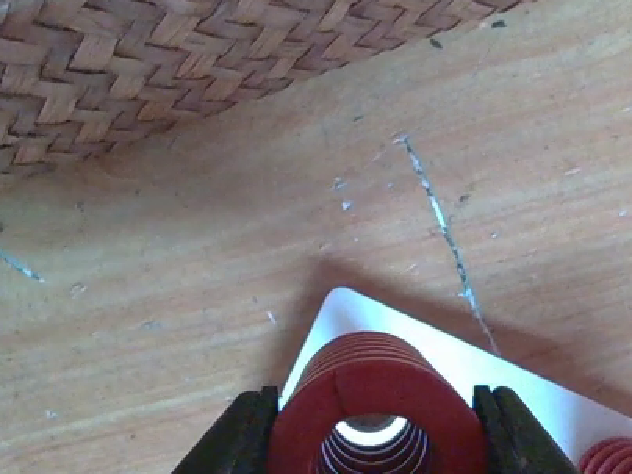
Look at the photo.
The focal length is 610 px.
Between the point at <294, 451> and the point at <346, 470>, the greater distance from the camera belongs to the point at <346, 470>.
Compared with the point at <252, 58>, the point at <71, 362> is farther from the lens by 1.4 in.
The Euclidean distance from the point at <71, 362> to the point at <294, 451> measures 5.6 in.
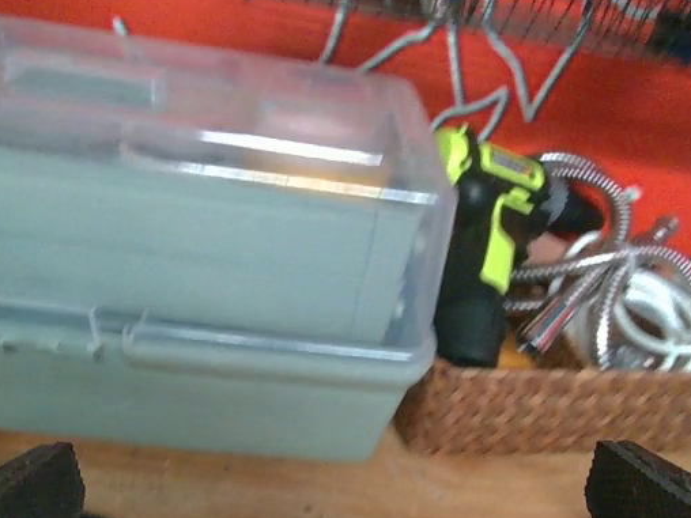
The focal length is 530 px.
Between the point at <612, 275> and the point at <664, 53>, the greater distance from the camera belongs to the point at <612, 275>.
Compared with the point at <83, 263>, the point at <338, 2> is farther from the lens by 1.7 in.
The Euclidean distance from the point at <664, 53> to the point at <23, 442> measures 18.3 in.
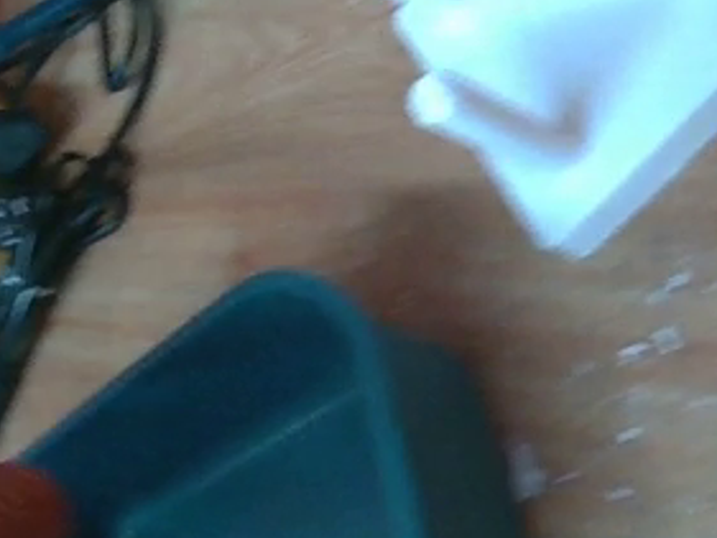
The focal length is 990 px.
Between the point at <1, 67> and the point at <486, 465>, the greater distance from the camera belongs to the point at <1, 67>.
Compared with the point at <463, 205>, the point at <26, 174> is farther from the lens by 8.2 in.
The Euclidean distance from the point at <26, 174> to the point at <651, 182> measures 14.7 in.
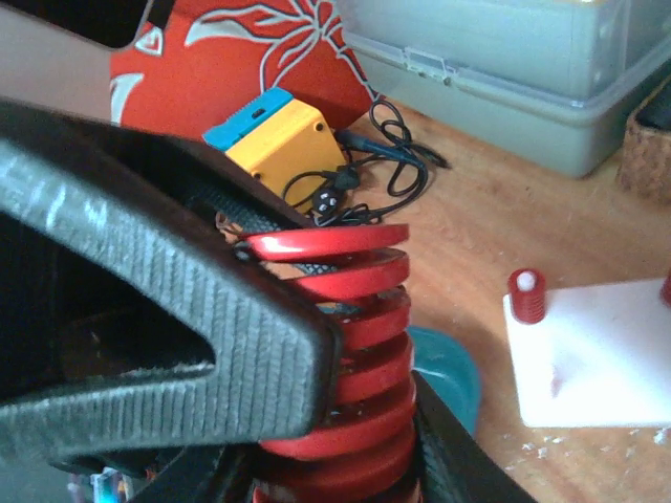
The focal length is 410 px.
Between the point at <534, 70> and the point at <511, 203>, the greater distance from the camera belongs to the point at <511, 203>.
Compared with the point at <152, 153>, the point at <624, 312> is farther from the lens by 9.5 in.
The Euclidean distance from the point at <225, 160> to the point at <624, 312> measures 14.9 in.
